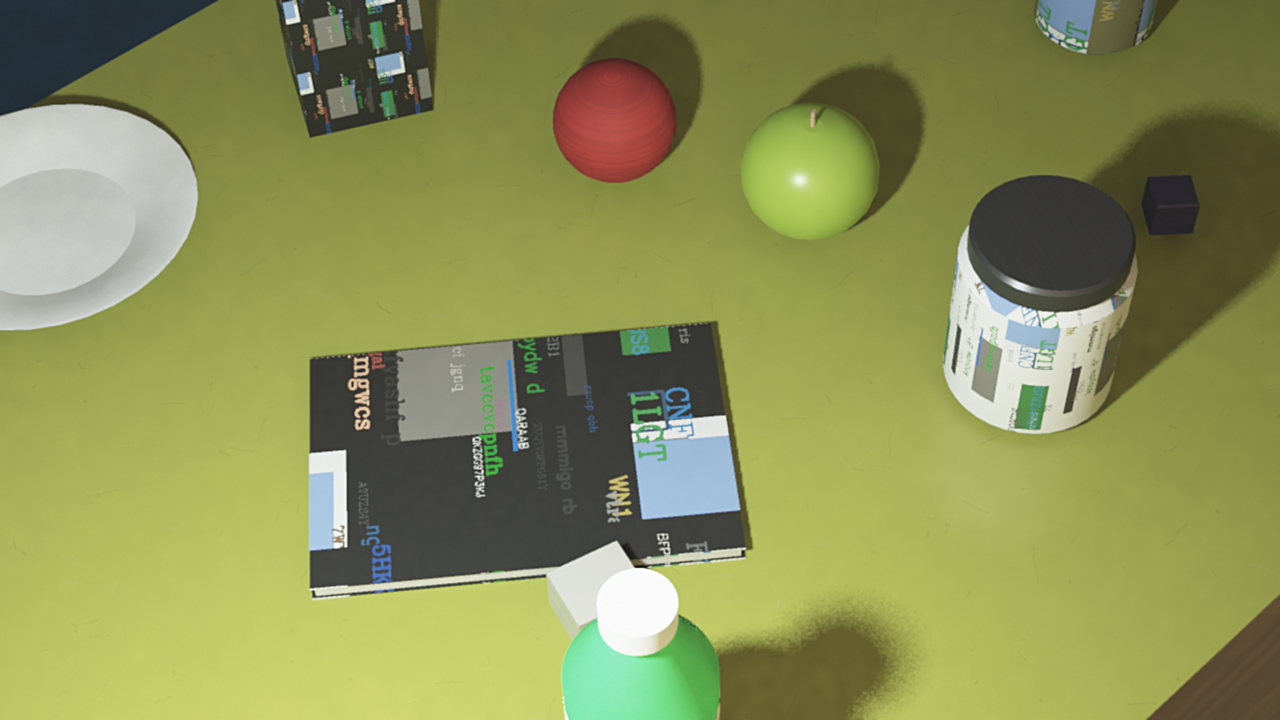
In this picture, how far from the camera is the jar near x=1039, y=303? About 0.967 meters.
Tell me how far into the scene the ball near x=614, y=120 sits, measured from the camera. About 1.107 meters.
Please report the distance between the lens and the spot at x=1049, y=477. About 1.026 meters.
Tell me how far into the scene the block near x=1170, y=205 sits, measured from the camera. About 1.106 meters.
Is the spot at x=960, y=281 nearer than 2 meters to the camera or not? Yes.
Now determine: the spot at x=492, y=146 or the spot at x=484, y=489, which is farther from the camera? The spot at x=492, y=146.
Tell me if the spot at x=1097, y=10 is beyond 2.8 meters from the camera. No.
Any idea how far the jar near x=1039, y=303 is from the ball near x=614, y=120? About 0.260 meters.
